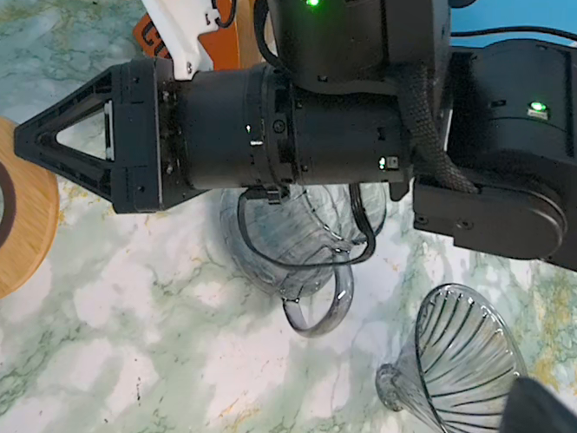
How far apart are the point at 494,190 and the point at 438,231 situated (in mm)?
28

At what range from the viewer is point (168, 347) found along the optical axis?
412 millimetres

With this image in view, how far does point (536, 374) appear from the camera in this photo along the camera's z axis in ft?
2.07

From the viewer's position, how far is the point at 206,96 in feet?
0.89

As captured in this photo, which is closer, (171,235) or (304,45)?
(304,45)

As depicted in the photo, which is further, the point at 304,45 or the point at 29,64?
the point at 29,64

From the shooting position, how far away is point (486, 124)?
24.1cm

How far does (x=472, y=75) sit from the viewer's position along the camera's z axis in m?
0.26

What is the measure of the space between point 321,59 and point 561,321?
54.8 centimetres

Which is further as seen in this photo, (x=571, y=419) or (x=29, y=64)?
(x=29, y=64)

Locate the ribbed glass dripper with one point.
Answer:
(458,383)

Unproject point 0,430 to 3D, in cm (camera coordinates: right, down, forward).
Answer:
(-16.1, 10.7, 33.8)

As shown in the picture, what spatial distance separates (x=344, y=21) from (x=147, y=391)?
27.2 centimetres

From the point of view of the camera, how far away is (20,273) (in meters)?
0.33

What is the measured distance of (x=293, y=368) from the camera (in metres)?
0.47

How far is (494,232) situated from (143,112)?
149mm

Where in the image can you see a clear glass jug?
(300, 240)

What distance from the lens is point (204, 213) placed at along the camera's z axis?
0.46 m

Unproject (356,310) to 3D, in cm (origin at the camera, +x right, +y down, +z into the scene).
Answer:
(5.3, 6.5, 52.2)
